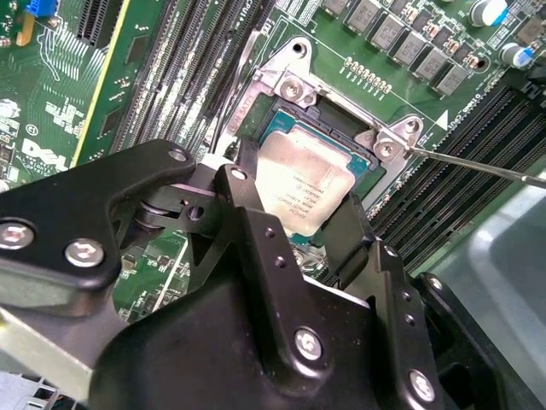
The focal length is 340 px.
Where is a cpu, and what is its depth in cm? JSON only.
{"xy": [299, 181], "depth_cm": 14.5}
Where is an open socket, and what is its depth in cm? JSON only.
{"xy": [337, 115], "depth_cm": 13.9}
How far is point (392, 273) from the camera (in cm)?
10.5
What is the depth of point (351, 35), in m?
0.124
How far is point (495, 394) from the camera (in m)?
0.086
